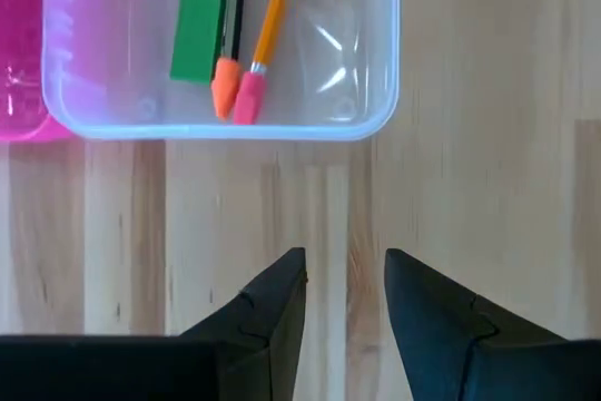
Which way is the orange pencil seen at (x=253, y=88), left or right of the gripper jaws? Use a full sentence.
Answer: The orange pencil seen at (x=253, y=88) lies to the gripper's left.
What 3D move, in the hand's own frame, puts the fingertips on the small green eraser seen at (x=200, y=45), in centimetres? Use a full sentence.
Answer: In the end effector's frame, the offset from the fingertips to the small green eraser seen at (x=200, y=45) is 6.3 centimetres to the left, 6.7 centimetres up and 7.7 centimetres forward.
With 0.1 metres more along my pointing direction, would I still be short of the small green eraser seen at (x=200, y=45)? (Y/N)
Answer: N
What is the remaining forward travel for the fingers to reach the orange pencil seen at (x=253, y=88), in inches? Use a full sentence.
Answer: The forward distance from the fingertips along the gripper's axis to the orange pencil seen at (x=253, y=88) is 2.6 inches.
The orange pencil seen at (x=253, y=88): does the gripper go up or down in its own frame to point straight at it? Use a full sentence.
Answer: In the gripper frame, pointing straight at the orange pencil seen at (x=253, y=88) requires the gripper to move up.
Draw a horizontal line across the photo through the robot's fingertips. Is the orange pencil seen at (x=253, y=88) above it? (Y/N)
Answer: Y.
